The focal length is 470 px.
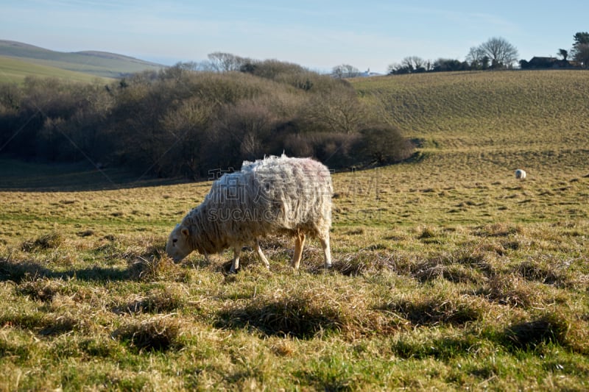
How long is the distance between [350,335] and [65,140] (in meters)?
75.7

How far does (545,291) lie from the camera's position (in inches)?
254

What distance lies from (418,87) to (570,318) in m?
79.1

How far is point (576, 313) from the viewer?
550 cm

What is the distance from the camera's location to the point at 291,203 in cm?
888

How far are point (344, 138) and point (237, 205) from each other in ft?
127

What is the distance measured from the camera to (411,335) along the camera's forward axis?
519cm

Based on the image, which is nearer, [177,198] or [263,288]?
[263,288]

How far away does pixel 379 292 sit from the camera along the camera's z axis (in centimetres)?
656

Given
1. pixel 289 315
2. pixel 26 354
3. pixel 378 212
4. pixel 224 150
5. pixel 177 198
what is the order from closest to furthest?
pixel 26 354 < pixel 289 315 < pixel 378 212 < pixel 177 198 < pixel 224 150

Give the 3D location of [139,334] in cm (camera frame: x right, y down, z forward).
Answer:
(-163, 146, 496)

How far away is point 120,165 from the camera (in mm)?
64438

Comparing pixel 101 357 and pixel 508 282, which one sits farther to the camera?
pixel 508 282

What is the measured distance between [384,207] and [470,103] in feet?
176

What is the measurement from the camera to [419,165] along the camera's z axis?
143 ft

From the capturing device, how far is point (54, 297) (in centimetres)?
620

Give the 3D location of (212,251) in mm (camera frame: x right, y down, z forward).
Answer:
(-1666, 1121, 9555)

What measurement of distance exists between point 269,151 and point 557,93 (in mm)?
45312

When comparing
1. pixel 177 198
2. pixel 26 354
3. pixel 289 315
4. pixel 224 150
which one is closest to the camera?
pixel 26 354

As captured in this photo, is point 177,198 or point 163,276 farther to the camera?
point 177,198

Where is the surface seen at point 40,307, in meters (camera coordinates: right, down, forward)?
(-3.18, 1.40, 5.88)

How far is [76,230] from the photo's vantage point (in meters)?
18.9

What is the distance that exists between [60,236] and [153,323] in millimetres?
7382
